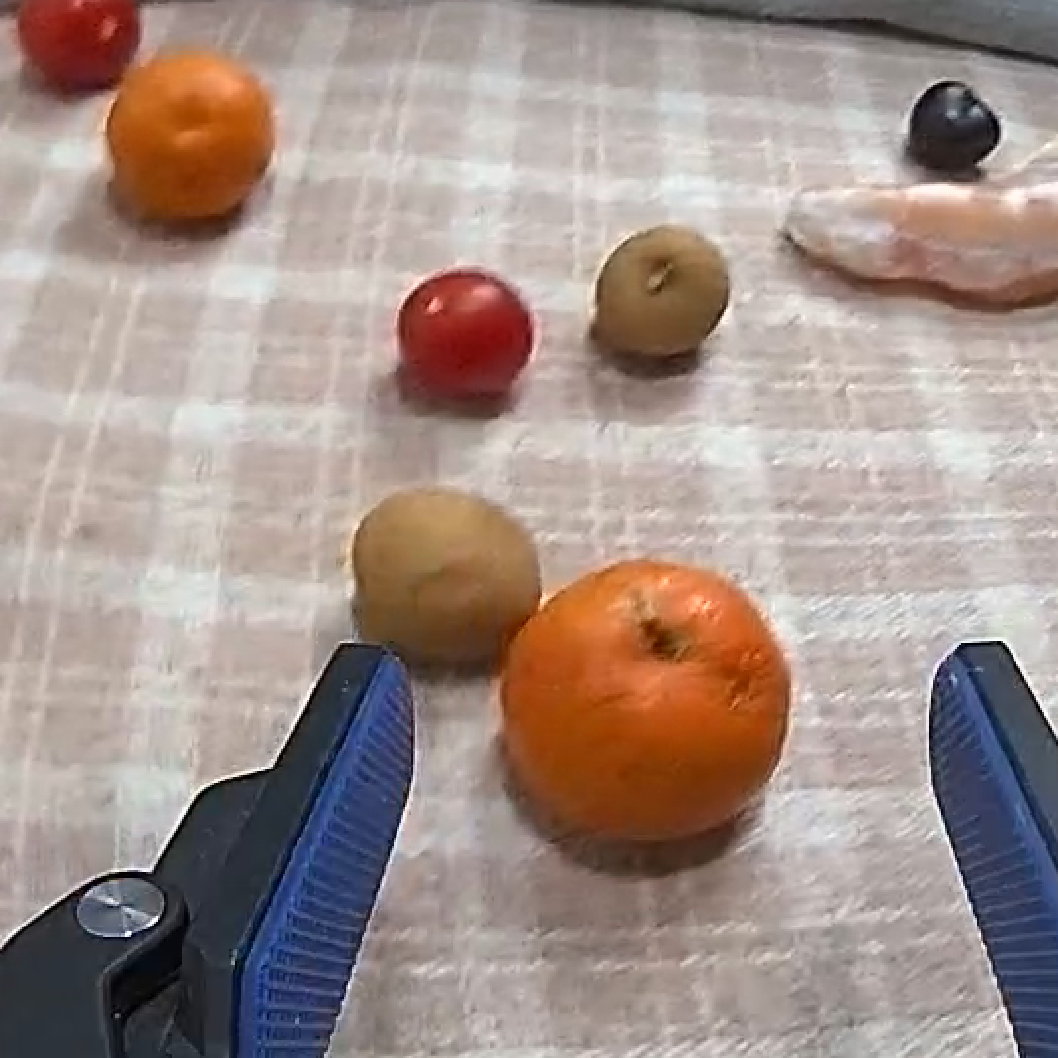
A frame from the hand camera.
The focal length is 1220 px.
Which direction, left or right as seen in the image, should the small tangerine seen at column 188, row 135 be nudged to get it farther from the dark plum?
Left
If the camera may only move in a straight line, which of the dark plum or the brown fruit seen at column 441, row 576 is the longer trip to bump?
The dark plum
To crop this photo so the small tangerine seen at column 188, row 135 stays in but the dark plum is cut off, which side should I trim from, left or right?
Right
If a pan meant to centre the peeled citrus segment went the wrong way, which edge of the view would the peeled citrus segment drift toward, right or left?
Right
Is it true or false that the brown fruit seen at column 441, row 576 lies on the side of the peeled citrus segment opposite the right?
True
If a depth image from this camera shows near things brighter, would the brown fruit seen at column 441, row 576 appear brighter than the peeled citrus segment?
Yes
